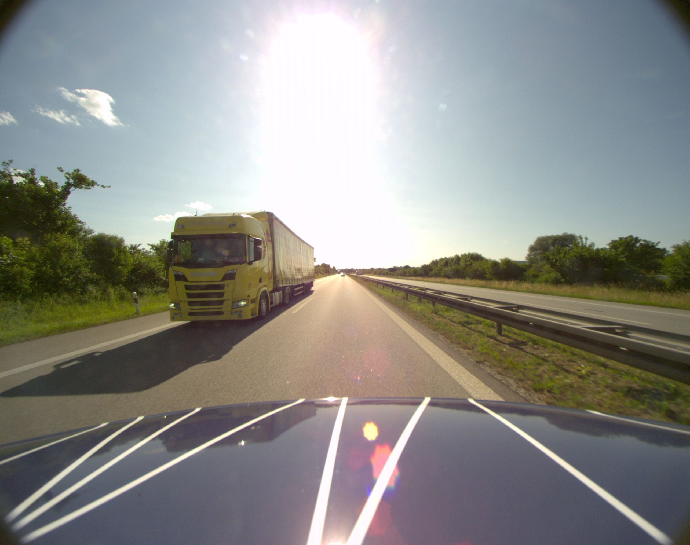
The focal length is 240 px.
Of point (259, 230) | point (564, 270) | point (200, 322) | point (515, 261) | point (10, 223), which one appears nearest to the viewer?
point (200, 322)

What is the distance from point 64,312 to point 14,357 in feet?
19.0

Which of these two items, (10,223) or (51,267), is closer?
(51,267)

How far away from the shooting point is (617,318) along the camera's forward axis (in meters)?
8.72

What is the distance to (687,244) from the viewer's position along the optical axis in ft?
60.9

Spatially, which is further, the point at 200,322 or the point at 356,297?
the point at 356,297

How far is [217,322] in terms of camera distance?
7198 mm

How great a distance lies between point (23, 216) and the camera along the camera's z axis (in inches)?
485

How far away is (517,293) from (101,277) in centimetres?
2820

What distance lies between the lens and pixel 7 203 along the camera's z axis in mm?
12582

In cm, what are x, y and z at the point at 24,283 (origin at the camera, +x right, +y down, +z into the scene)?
(-1248, 43, 948)

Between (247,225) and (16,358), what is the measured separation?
585 cm

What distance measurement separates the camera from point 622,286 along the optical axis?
23.3 metres

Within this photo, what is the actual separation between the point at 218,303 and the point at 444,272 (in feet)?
201

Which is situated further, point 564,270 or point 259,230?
point 564,270

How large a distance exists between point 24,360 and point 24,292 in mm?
6976

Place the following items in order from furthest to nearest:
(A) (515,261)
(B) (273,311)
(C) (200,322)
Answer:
(A) (515,261)
(B) (273,311)
(C) (200,322)

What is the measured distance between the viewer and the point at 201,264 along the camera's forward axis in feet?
27.6

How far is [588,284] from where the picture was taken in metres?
24.9

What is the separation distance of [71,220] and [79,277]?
5.66 metres

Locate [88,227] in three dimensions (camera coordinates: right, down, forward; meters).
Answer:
(-16.44, -2.86, 15.66)

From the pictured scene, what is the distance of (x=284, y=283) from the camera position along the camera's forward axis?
446 inches

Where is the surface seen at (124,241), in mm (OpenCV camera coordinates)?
(-13308, -1874, 14709)
